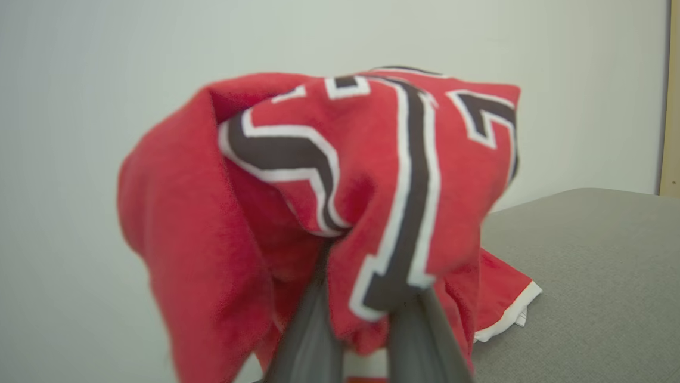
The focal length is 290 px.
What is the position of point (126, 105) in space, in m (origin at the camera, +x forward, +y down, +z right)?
(0.510, -0.147, -0.367)

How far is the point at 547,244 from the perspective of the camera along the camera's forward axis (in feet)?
1.498

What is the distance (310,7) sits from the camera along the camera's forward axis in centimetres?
57.1

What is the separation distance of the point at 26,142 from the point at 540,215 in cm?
91.7

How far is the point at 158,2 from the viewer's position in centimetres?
48.8

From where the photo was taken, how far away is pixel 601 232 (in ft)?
1.543

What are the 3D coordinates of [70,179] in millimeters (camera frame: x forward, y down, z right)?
(504, -20, -462)

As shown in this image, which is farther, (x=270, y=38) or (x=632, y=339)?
(x=270, y=38)

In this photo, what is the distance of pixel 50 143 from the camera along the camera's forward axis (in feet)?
1.582

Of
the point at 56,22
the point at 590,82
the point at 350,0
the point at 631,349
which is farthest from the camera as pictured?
the point at 590,82

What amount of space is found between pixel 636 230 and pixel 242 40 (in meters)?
0.768

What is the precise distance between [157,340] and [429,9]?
0.938m

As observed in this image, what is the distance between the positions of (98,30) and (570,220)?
88.2cm

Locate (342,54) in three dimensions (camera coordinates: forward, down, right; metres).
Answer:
(0.615, -0.287, 0.007)

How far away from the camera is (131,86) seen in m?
0.505

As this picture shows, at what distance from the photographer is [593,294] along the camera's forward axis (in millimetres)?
343

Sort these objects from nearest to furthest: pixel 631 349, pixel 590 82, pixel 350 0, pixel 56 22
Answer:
pixel 631 349, pixel 56 22, pixel 350 0, pixel 590 82

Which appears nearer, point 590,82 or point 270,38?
point 270,38

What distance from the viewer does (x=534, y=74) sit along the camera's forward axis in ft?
2.610

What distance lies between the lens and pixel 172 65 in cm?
51.9

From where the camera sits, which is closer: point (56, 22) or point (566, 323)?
point (566, 323)

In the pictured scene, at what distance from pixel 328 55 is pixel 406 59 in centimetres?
18.8

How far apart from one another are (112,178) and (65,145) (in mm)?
85
